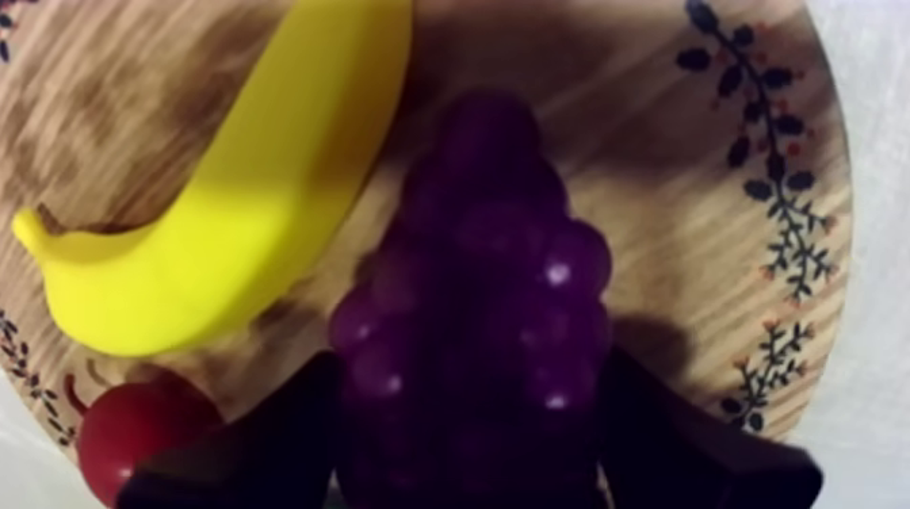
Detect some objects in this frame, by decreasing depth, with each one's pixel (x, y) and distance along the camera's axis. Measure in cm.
1. red cherry: [129, 424]; 13.4 cm
2. round wooden board: [712, 164]; 11.1 cm
3. yellow banana: [301, 138]; 9.1 cm

